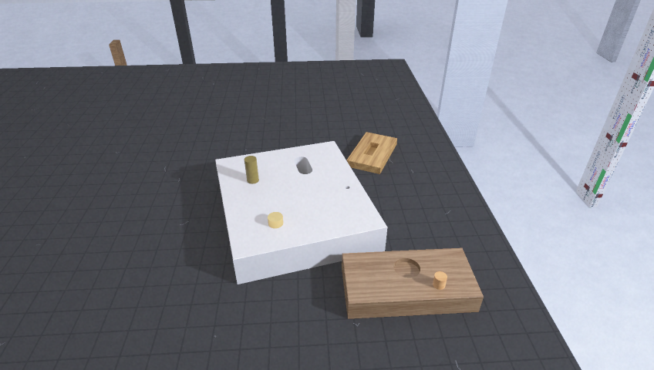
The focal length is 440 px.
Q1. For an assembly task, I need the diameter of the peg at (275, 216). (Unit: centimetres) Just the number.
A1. 1.5

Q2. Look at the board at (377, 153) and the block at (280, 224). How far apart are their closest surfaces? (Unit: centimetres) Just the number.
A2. 1.2

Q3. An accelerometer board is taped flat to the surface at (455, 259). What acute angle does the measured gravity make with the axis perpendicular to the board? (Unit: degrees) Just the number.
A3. 0

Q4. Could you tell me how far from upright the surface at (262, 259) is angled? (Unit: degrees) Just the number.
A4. 0

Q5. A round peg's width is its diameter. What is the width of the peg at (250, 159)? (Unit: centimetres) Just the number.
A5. 1.3

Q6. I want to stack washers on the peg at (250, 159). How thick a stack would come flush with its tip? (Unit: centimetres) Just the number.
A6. 2.9

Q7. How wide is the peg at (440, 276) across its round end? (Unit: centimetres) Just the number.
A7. 1.1

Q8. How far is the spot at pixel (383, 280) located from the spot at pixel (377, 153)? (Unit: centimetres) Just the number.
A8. 22.9

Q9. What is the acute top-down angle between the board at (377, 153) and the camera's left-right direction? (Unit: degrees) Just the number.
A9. 67

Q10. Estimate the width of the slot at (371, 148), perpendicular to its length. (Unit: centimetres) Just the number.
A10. 1.2

